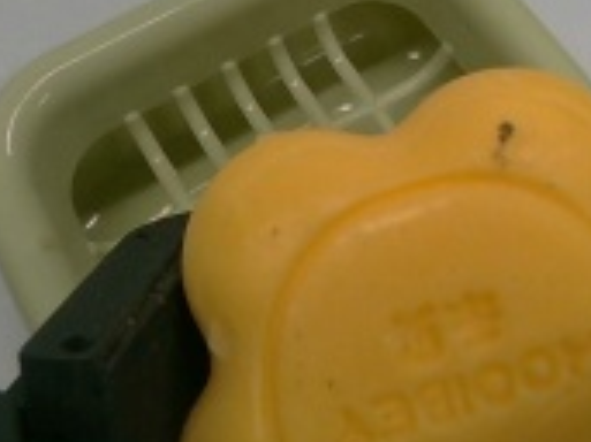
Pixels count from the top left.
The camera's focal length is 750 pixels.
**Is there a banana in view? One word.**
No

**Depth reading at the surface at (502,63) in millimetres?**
approx. 116 millimetres

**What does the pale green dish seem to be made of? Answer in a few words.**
Glossy plastic

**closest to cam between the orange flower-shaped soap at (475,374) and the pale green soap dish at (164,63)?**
the orange flower-shaped soap

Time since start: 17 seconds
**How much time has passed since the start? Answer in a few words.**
17 seconds

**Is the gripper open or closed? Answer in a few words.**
Not clear from this view

